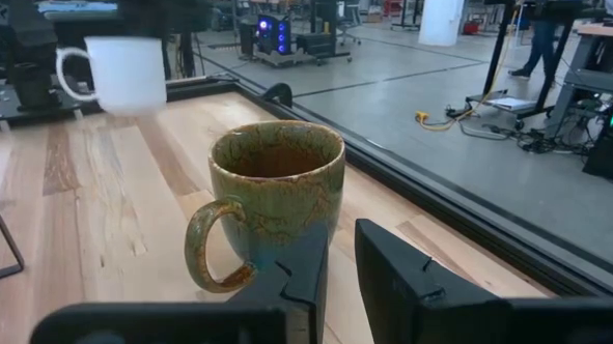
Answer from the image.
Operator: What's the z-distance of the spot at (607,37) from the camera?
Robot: 7.5ft
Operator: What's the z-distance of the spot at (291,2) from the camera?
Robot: 17.3ft
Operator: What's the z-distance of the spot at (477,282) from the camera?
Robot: 0.9ft
